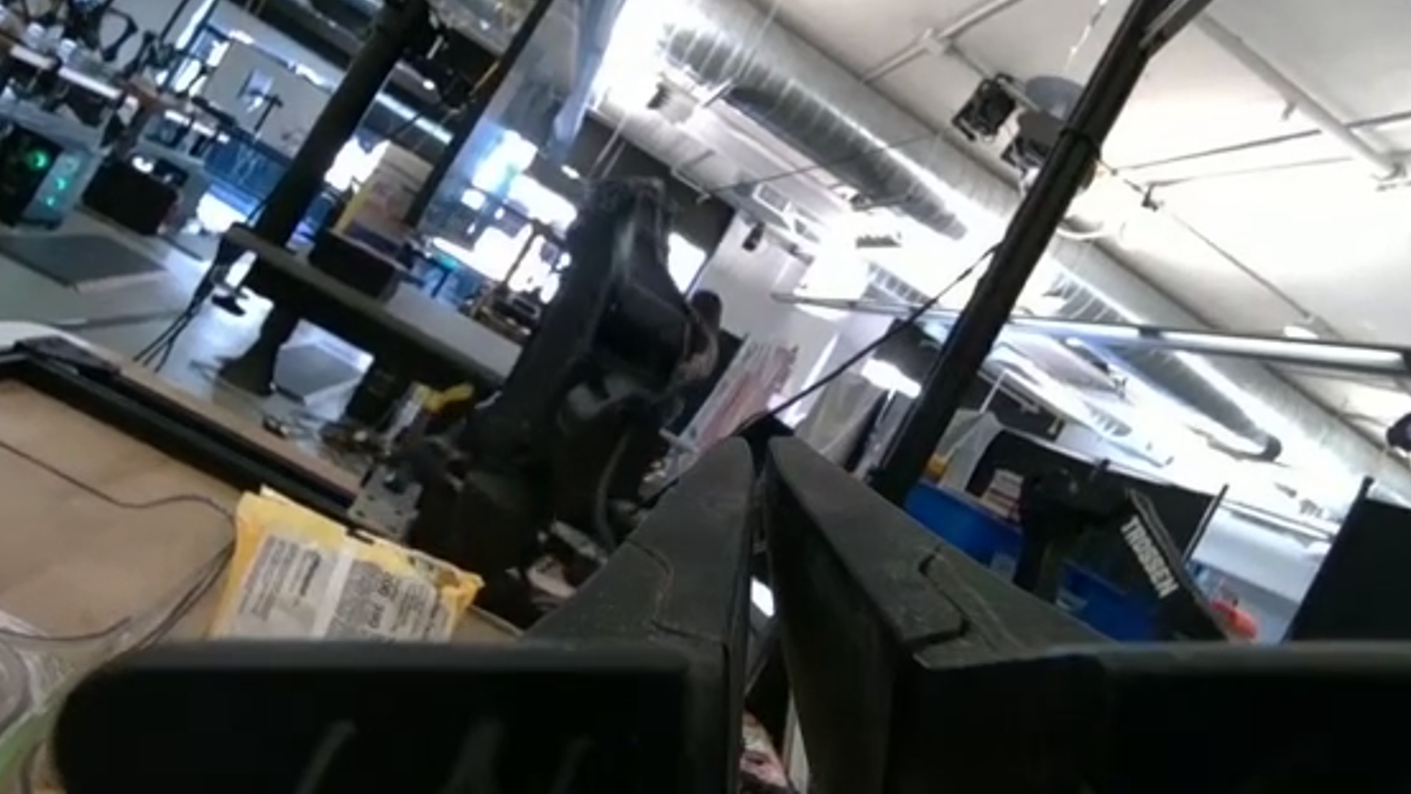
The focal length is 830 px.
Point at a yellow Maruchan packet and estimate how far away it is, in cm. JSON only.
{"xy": [325, 585], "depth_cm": 36.8}
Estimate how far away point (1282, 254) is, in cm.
384.6
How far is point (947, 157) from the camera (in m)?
4.650
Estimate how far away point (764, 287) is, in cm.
536.4
